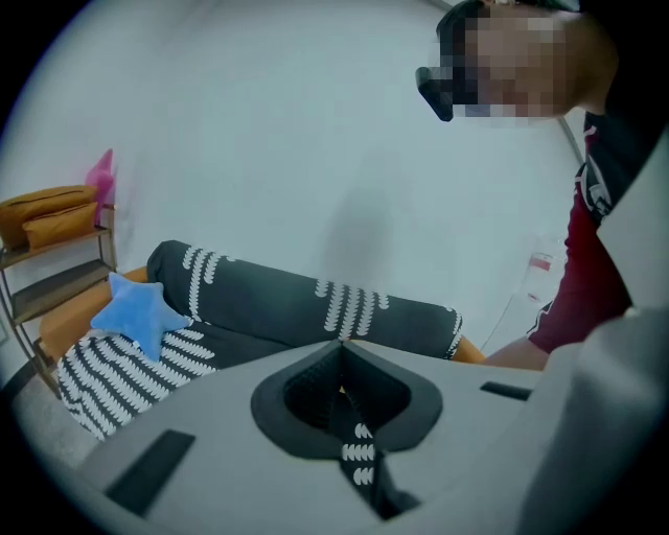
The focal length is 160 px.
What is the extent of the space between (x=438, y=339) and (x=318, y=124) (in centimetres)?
105.1

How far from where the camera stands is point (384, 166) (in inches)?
20.37

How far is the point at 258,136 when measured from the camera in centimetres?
45.9

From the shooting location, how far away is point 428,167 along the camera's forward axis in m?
0.519

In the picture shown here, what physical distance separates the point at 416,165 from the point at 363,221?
0.312 m

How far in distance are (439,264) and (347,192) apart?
1.672ft

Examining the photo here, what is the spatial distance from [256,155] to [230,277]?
1.557 feet

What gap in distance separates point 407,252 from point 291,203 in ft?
1.621

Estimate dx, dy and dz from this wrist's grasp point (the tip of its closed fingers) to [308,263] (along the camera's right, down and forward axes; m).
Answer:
(-0.119, -0.056, 0.501)

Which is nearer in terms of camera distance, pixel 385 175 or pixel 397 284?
pixel 385 175

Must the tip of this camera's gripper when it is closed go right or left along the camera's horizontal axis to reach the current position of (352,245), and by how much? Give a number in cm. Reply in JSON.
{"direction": "right", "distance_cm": 5.2}

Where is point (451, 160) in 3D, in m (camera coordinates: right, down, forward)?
(0.480, -0.441, 0.508)

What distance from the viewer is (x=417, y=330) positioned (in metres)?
0.632

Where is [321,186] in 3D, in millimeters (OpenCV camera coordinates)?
(-57, -281, 532)

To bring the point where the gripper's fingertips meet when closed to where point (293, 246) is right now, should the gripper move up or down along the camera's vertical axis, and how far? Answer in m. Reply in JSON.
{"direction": "up", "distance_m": 0.125}

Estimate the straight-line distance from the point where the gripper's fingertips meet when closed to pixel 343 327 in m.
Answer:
0.517

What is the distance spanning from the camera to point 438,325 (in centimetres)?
64.8

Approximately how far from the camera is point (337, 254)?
0.606m

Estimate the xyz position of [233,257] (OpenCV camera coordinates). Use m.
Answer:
(-0.426, -0.029, 0.582)

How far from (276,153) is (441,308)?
38.61 inches

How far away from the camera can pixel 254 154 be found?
47.9 cm

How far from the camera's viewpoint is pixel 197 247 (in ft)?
1.815

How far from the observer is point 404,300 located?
25.94 inches

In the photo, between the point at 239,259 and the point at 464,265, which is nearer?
the point at 239,259

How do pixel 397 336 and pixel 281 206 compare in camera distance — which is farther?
pixel 397 336
